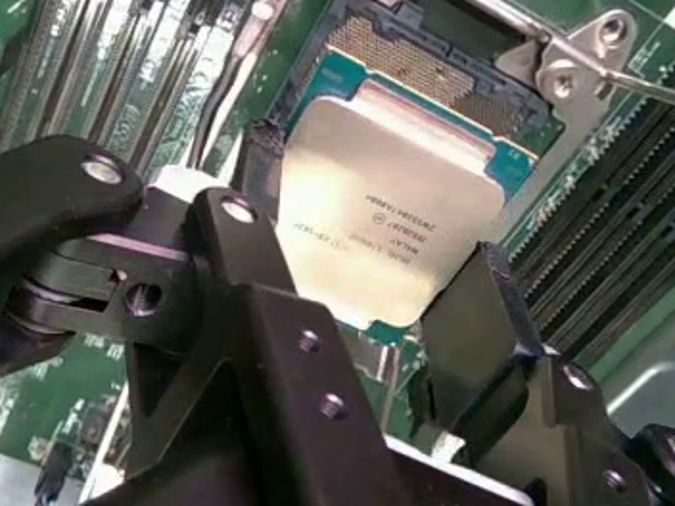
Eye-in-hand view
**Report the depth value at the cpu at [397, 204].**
149 mm

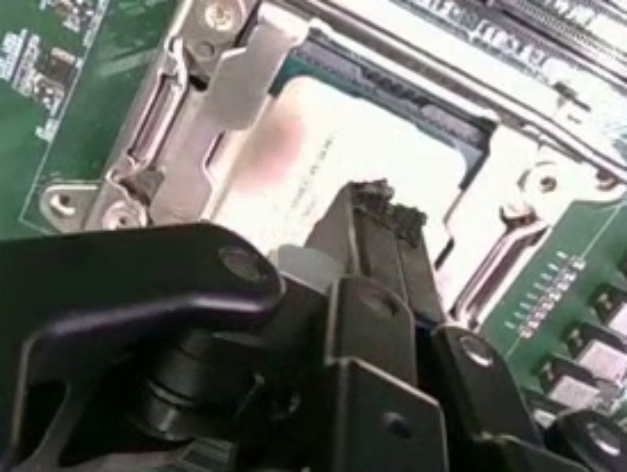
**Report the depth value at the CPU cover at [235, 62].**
164 mm

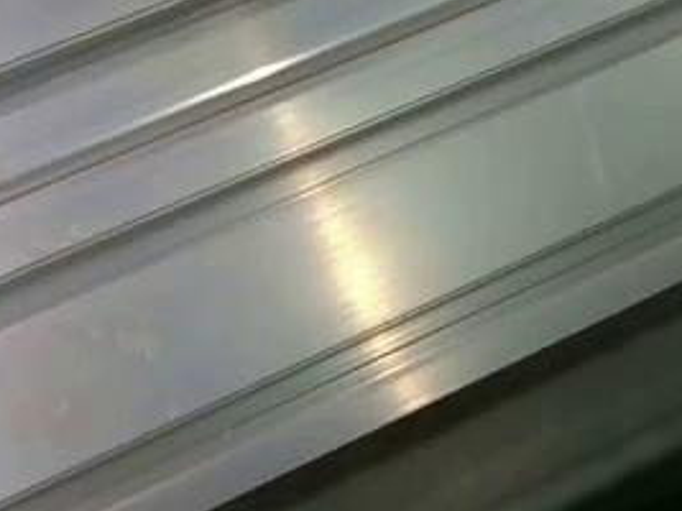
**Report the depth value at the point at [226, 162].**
213 mm

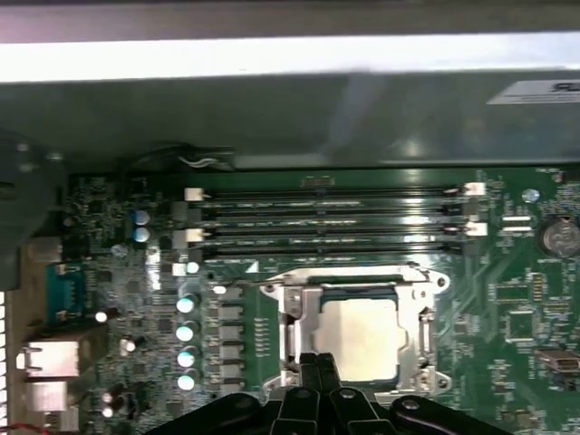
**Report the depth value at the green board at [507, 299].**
197 mm

